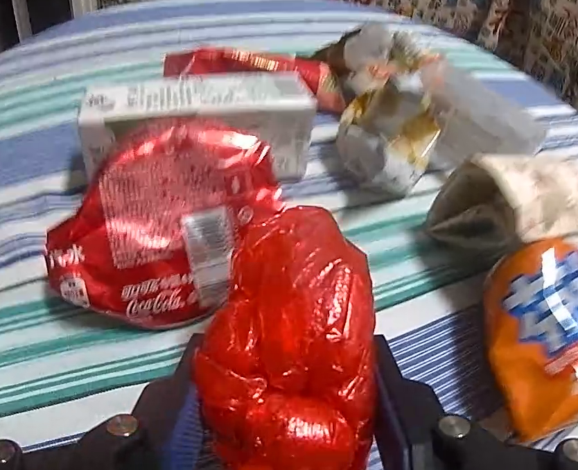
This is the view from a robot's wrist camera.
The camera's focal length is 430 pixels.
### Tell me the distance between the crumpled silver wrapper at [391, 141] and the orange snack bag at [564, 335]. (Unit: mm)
~140 mm

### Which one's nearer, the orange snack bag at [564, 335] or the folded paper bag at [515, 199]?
the orange snack bag

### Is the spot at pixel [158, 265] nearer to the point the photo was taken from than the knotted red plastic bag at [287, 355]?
no

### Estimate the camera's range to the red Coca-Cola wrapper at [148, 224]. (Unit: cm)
~16.6 cm

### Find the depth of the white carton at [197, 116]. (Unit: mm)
~200 mm

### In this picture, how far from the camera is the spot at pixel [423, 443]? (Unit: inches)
~2.9 in

